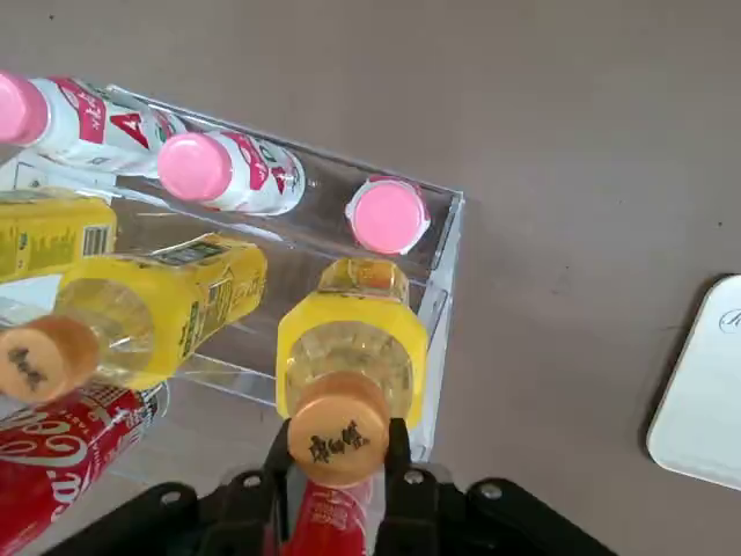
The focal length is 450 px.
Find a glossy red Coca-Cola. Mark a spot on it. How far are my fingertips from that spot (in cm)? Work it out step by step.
Where the fingertips would meet: at (347, 437), depth ≈ 15.6 cm
Glossy red Coca-Cola: at (58, 445), depth ≈ 20.4 cm
Ahead = object depth - fingertip depth = 20.4 - 15.6 = 4.8 cm
Right of the fingertips ≈ -13.5 cm
Down from the fingertips ≈ 2.1 cm
Total distance = √(ahead² + right² + down²) = √(4.8² + (-13.5)² + 2.1²) = 14.5 cm
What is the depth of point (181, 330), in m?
0.219
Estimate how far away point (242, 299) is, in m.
0.327
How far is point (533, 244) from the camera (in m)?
0.456
